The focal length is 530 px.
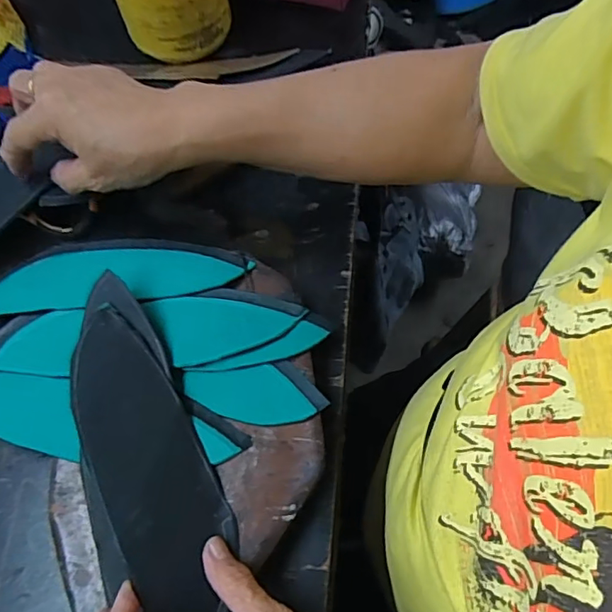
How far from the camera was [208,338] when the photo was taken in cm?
36.8

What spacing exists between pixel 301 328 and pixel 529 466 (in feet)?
0.617

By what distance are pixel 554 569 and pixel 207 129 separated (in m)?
0.318

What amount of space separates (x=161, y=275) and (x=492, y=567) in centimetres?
29.1

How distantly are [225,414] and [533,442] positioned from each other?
199mm

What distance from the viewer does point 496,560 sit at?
251 mm

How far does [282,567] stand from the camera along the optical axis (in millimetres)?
323

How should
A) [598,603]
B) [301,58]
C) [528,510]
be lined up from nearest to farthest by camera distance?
[598,603]
[528,510]
[301,58]

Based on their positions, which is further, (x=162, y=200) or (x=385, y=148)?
(x=162, y=200)

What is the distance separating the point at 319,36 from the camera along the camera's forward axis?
1.824ft

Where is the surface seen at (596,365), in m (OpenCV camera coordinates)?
(0.121, 0.025, 0.207)

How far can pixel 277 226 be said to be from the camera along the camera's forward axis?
0.444m

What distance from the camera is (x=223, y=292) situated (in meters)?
0.386

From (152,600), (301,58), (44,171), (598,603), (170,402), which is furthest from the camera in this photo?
(301,58)

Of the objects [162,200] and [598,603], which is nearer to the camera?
[598,603]

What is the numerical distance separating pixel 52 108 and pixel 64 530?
0.262 meters

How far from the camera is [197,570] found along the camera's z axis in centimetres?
29.6

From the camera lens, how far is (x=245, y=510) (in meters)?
0.321

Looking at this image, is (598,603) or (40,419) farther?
(40,419)

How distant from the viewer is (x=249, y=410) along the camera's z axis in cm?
35.1

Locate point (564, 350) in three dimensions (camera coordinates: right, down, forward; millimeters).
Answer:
(114, 20, 222)

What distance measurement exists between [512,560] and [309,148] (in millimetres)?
282

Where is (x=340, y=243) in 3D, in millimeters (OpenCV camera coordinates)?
(30, -47, 429)
